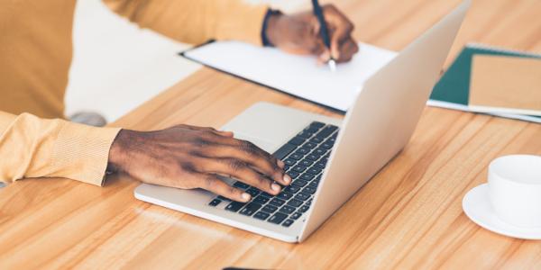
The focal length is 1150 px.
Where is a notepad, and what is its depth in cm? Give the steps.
Location: (295, 70)
Opposite edges: (181, 54), (372, 74)
Span in the image = √((372 - 181)² + (74 - 54)²) = 192 px
Actual span ≈ 27.2 cm
Distance from the camera = focal length · actual span / span in the image = 1150 · 27.2 / 192 = 162.9 cm
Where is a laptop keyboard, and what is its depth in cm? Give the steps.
Location: (299, 170)
Opposite edges: (254, 218), (337, 127)
Span in the image = √((337 - 254)² + (218 - 127)²) = 123 px
Actual span ≈ 14.2 cm
Distance from the camera = focal length · actual span / span in the image = 1150 · 14.2 / 123 = 132.8 cm
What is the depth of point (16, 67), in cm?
169.6
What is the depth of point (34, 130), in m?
1.378
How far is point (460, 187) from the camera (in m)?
1.327
